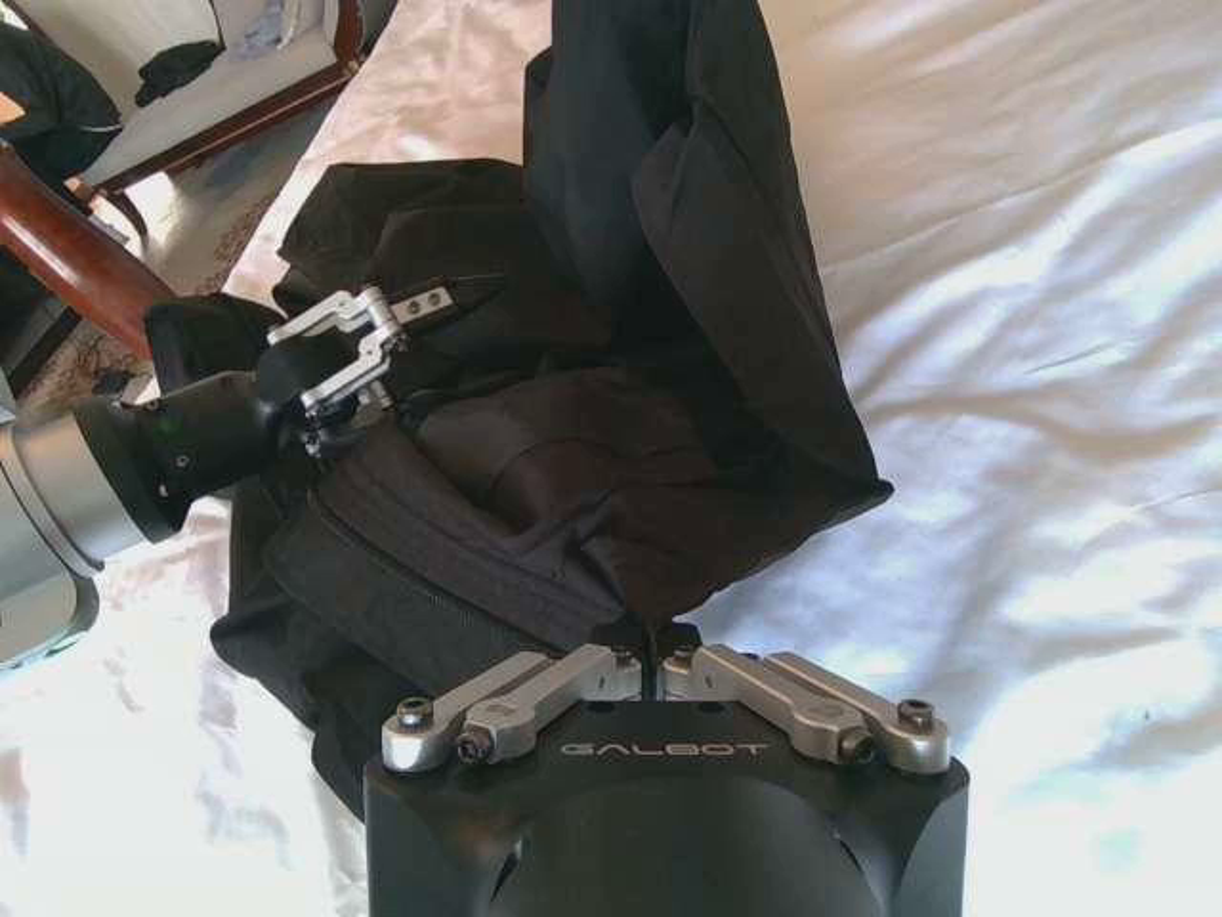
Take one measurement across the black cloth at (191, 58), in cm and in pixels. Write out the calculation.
Real size ≈ 43.4 cm
Edges: (142, 84), (220, 44)
Apparent size = √((220 - 142)² + (84 - 44)²) = 88 px
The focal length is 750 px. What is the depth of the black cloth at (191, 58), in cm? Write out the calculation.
Distance = focal length × real size / apparent size = 750 × 43.4 / 88 = 369.9 cm
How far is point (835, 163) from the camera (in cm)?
51.4
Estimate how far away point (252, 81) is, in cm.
304.8
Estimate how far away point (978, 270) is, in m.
0.413
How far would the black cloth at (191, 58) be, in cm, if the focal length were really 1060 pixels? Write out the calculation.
Distance = focal length × real size / apparent size = 1060 × 43.4 / 88 = 522.8 cm
